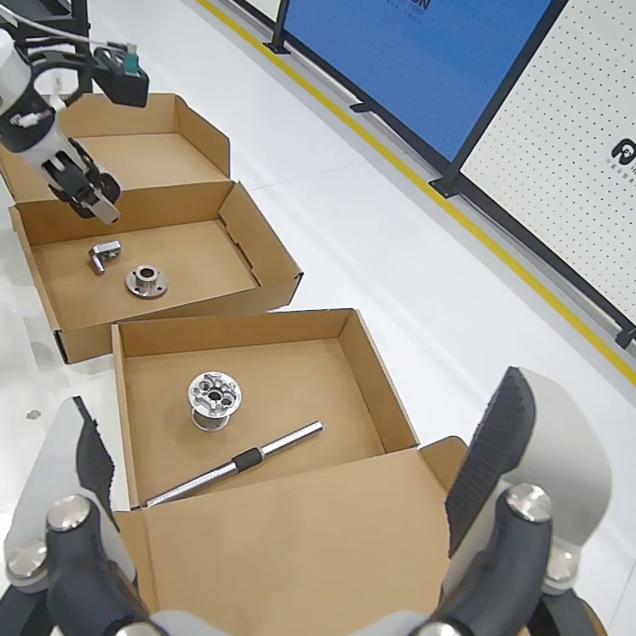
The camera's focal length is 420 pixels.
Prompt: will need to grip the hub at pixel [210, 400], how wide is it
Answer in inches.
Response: approx. 2.1 inches

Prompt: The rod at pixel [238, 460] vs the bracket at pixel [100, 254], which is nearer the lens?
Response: the rod

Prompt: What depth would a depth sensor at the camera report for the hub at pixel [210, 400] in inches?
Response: approx. 17.8 inches

